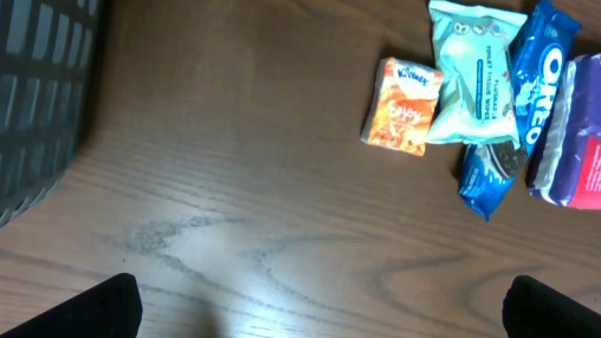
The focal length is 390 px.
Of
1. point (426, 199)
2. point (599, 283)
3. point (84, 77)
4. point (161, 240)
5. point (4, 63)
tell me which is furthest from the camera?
point (599, 283)

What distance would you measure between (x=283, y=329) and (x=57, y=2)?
0.302 metres

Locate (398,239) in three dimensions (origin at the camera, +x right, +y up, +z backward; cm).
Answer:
(9.2, -6.6, -35.8)

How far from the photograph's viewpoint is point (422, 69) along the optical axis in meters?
0.307

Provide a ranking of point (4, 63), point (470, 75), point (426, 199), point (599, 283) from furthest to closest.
1. point (599, 283)
2. point (426, 199)
3. point (470, 75)
4. point (4, 63)

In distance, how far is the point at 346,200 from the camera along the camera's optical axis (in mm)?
346

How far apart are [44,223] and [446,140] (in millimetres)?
338

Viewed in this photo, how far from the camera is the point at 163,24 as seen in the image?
30.7 cm

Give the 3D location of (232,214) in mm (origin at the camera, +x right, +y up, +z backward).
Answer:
(-58, -39, -337)

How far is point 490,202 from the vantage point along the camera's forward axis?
0.336 meters

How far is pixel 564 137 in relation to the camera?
31.8cm

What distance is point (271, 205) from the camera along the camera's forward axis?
0.339 m

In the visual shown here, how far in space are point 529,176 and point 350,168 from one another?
0.181 metres

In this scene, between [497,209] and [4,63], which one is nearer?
[4,63]

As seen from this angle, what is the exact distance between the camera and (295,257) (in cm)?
34.9

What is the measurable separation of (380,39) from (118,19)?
21.2 centimetres

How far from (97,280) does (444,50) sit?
1.147 feet

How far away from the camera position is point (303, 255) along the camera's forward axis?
350 mm

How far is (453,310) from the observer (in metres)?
0.376

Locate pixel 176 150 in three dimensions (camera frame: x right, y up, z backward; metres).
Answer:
(-0.102, 0.015, -0.323)

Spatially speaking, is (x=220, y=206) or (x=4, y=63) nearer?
(x=4, y=63)

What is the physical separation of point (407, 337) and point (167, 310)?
22.7 centimetres

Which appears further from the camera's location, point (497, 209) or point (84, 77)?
point (497, 209)
